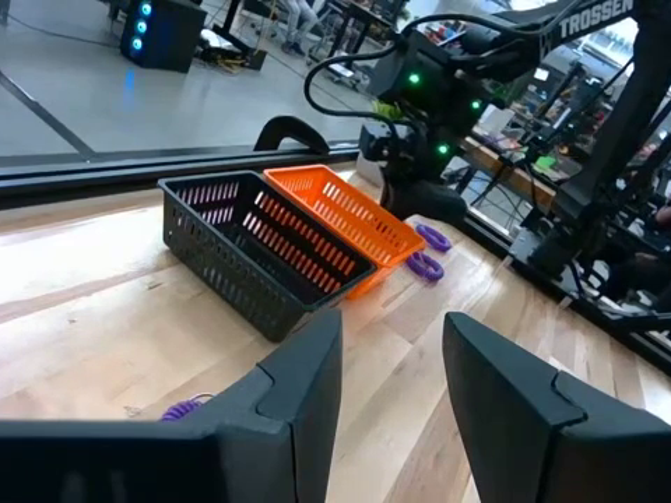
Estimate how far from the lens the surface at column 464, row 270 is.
62.1 cm
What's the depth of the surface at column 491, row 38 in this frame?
44.8 cm
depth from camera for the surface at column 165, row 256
36.2 cm
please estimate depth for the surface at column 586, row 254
68.7 cm
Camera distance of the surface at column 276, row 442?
4.9 cm
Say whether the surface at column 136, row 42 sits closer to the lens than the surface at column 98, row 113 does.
no
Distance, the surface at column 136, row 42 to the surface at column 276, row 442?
352.9 cm
